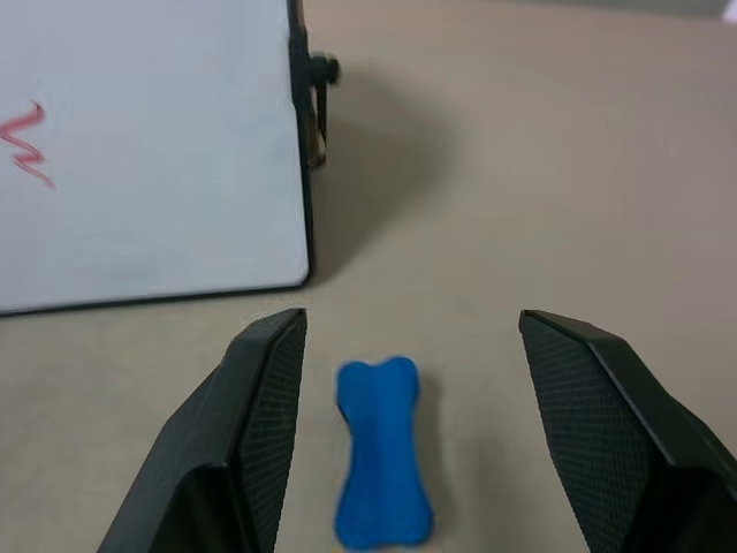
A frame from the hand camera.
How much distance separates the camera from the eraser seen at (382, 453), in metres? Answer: Around 0.168 metres.
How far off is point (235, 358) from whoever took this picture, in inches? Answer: Around 2.8 inches.
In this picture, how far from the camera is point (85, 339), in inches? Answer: Around 8.5 inches.
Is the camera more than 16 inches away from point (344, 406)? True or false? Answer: False.
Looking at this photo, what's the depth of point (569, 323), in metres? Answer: Around 0.087 metres.
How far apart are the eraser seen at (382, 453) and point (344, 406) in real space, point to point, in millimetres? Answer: Around 24 millimetres.
